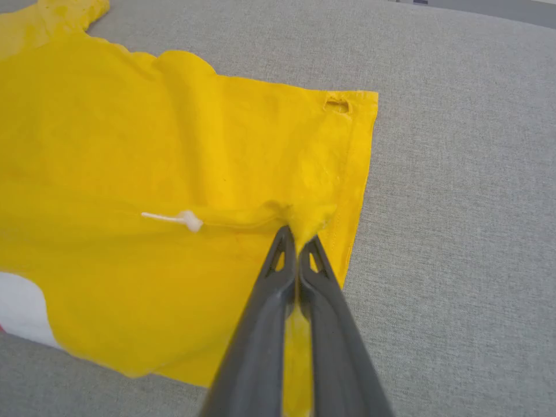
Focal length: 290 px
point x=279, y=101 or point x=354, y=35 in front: Point x=279, y=101.
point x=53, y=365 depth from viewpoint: 0.177 m.
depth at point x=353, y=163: 0.206 m.
